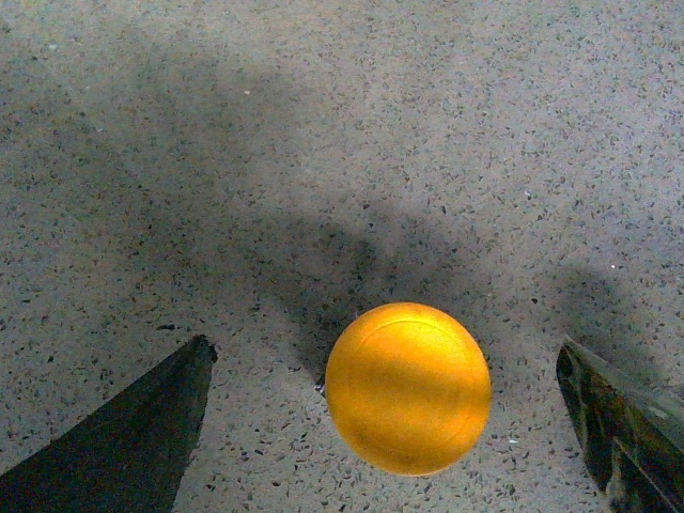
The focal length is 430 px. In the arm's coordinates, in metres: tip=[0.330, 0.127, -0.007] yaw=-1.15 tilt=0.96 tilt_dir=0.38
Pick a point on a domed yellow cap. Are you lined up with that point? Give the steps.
Domed yellow cap: pixel (407, 373)
Going straight down, the gripper lands at: (378, 352)
Error right in the picture ≈ 0.006 m
Error up in the picture ≈ -0.007 m
Picture right, in the arm's axes = (cos(yaw), sin(yaw)) = (cos(-1.15), sin(-1.15)) = (0.408, -0.913)
Picture up, in the arm's axes = (-sin(yaw), cos(yaw)) = (0.913, 0.408)
Move = error right × picture right + error up × picture up = 0.006 × (0.408, -0.913) + (-0.007) × (0.913, 0.408) = (-0.004, -0.008) m
Target = tip + move = (0.330, 0.127) + (-0.004, -0.008) = (0.326, 0.119) m
Length of the move = √((-0.004)² + (-0.008)²) = 0.009 m
Lined up (within 0.02 m)? 0.009 < 0.02, so yes
